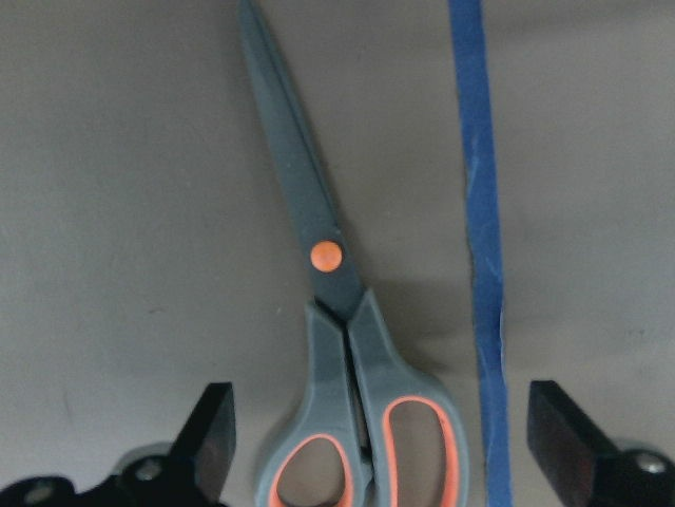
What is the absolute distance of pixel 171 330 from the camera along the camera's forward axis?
7.14 inches

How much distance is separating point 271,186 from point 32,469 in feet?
0.48

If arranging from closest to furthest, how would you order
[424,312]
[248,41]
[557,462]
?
[557,462] < [248,41] < [424,312]

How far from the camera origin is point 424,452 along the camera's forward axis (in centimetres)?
19.1

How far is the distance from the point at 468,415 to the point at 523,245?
69mm

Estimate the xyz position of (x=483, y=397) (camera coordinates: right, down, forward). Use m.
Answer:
(0.054, 0.055, 0.186)

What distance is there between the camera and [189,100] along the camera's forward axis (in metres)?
0.16

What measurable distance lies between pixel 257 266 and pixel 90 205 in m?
0.06

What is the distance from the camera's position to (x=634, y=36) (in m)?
0.16

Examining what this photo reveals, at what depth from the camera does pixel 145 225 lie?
173 millimetres

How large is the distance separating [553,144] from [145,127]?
0.14 metres

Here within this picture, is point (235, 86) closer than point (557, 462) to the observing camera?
No

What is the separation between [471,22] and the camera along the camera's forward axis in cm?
15.7

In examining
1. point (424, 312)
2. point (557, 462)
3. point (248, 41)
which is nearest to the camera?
point (557, 462)

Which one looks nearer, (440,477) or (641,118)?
(641,118)

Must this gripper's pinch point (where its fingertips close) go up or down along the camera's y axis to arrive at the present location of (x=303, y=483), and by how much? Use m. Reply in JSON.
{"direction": "down", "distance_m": 0.032}

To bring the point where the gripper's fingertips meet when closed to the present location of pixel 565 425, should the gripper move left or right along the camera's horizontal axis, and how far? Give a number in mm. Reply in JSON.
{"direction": "right", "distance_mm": 45}

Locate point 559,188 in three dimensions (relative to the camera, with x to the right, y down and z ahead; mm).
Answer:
(75, -22, 169)

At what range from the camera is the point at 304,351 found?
0.18 m

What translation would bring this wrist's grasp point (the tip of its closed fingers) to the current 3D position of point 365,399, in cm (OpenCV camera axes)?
(-0.3, -0.5, 1.6)

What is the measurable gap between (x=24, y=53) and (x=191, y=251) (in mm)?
83

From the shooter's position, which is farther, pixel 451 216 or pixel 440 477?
pixel 440 477

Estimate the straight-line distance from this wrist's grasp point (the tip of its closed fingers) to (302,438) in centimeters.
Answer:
3.4

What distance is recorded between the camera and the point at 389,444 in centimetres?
18.1

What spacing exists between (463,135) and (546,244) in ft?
0.16

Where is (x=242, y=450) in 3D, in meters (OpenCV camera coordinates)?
(-0.039, 0.077, 0.190)

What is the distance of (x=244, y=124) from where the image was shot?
0.542 ft
